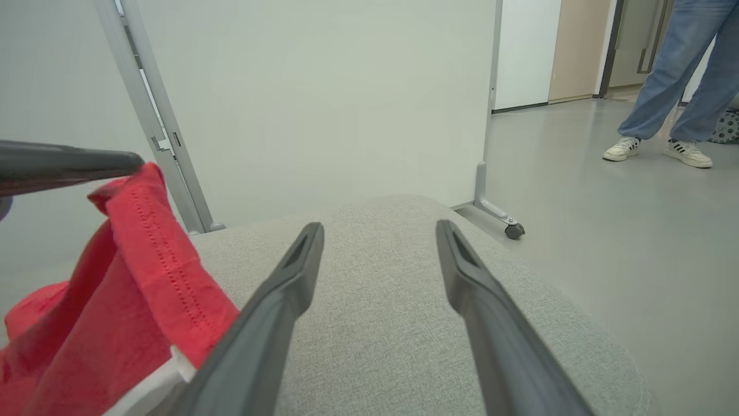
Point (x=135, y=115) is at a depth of 62 centimetres.
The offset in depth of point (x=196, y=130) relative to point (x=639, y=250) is -22 centimetres.
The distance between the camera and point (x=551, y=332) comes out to 25 centimetres.
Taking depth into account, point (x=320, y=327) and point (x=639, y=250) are 113 centimetres apart.
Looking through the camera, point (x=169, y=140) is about 67 centimetres away.
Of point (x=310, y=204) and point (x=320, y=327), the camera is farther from point (x=310, y=204).
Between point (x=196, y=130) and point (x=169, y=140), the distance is 7 centimetres.
